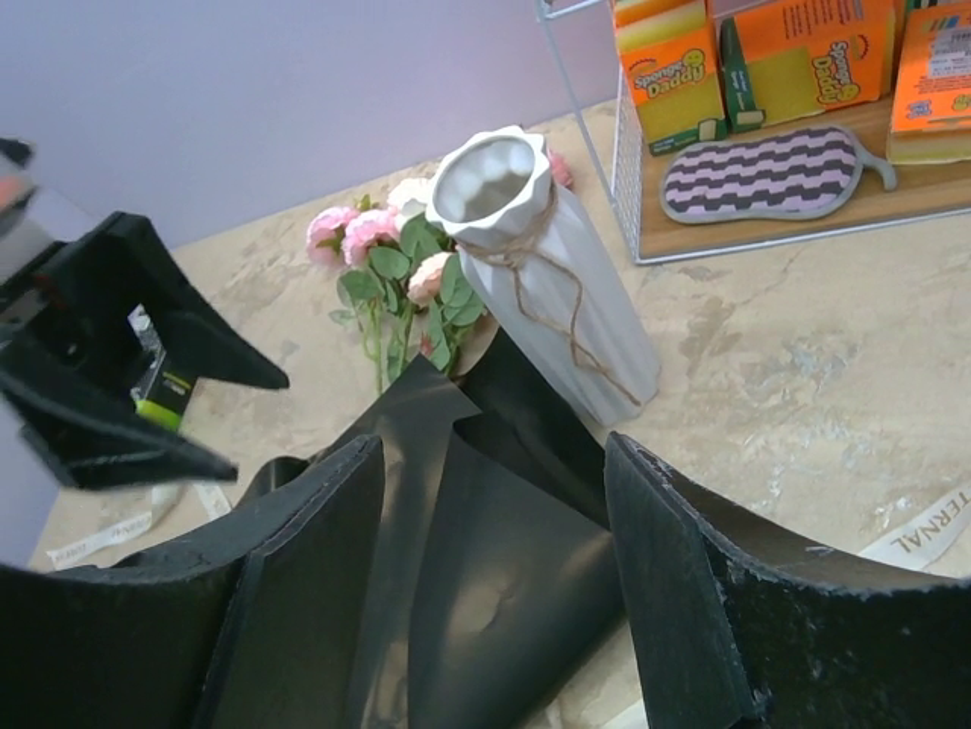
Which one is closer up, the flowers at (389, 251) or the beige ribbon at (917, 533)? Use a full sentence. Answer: Comparing the flowers at (389, 251) and the beige ribbon at (917, 533), the smaller distance from the camera belongs to the beige ribbon.
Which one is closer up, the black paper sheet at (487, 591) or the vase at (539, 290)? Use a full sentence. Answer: Comparing the black paper sheet at (487, 591) and the vase at (539, 290), the smaller distance from the camera belongs to the vase.
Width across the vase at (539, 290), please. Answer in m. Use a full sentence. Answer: Side to side, the width of the vase at (539, 290) is about 0.08 meters.
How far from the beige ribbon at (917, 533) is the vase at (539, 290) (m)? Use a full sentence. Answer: Taking depth into account, the vase at (539, 290) and the beige ribbon at (917, 533) are 0.27 meters apart.
